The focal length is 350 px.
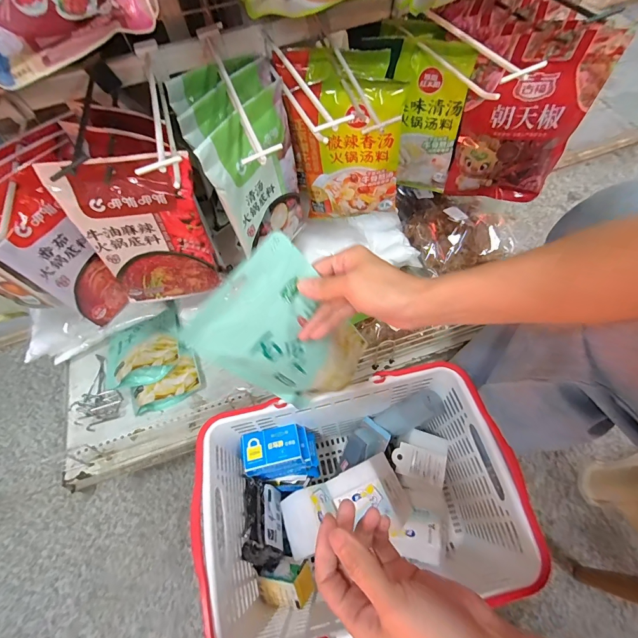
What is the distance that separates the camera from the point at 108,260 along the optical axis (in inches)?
18.59

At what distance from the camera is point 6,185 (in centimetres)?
38.8

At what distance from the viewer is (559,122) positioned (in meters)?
0.487

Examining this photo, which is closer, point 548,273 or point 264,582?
point 548,273

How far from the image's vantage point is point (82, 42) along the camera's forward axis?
0.252 m

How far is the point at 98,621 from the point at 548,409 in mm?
826

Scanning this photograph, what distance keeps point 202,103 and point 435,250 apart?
441 mm

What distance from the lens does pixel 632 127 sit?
1.108m

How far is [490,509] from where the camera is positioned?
20.84 inches

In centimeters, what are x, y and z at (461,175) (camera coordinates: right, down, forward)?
(23.4, -23.6, 58.2)

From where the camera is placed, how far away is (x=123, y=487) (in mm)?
739

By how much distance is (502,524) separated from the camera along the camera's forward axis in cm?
50.6

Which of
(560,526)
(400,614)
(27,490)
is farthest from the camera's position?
(27,490)

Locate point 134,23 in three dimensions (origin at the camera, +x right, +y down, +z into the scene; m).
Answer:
(-0.134, -0.215, 0.258)

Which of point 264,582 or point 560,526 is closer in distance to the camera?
point 264,582

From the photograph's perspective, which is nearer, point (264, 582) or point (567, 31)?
point (567, 31)

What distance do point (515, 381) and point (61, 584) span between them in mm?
867

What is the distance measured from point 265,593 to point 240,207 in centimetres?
57.9

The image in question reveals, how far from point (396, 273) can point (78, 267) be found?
425mm

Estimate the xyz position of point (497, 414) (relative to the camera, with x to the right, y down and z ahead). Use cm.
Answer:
(24.3, 12.9, 48.2)

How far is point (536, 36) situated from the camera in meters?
0.415

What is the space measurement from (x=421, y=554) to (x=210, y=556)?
1.024 feet

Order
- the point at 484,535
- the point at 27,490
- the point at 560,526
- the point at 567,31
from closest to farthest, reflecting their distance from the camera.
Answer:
the point at 567,31 < the point at 484,535 < the point at 560,526 < the point at 27,490
